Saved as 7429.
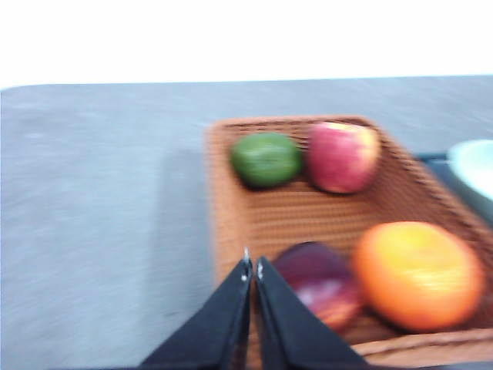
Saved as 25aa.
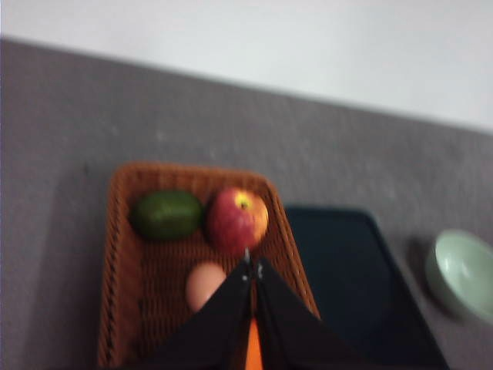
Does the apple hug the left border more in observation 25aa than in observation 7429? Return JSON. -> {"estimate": "yes"}
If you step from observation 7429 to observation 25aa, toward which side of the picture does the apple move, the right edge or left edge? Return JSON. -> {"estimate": "left edge"}
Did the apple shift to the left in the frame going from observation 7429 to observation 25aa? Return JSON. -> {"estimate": "yes"}
